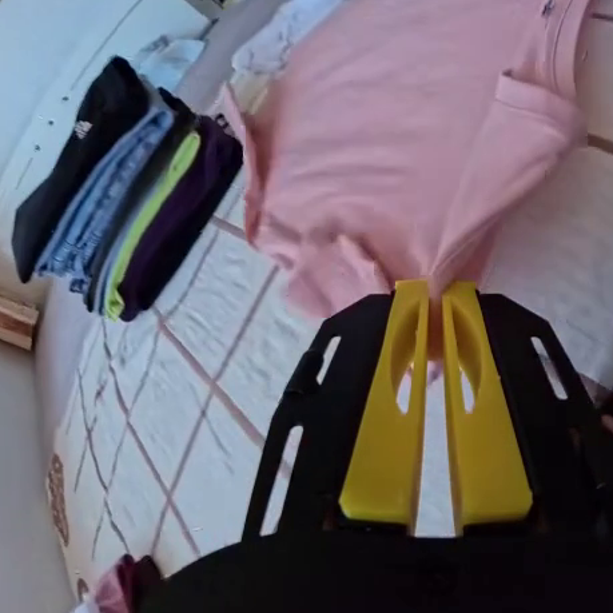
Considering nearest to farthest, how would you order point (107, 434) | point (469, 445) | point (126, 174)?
point (469, 445), point (126, 174), point (107, 434)

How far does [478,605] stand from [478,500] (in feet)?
0.071

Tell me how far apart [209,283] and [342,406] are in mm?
499

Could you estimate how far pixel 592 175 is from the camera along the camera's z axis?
0.221 meters

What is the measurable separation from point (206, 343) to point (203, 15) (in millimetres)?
2154

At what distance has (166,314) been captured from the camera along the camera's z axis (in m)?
0.627

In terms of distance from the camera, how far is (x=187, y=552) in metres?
0.424

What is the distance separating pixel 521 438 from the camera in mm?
65

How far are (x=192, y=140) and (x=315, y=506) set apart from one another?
26.08 inches

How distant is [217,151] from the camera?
632 millimetres

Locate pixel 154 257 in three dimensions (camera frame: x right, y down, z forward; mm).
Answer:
(-274, -83, 657)

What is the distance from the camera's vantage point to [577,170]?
0.227m

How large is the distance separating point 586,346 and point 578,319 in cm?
2.2

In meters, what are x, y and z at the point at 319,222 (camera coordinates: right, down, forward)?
(0.012, -0.088, 0.393)

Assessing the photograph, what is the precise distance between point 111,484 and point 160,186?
0.543 m

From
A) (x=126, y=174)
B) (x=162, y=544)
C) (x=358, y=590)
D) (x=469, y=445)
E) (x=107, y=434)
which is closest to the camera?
(x=358, y=590)

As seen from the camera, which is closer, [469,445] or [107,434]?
[469,445]

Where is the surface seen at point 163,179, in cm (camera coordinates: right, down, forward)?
(-25.7, -21.0, 62.4)

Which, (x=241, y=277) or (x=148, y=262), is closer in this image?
(x=241, y=277)

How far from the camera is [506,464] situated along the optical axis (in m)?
0.062

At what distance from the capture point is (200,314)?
0.541 m

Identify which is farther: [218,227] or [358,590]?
[218,227]

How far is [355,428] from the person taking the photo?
0.078m
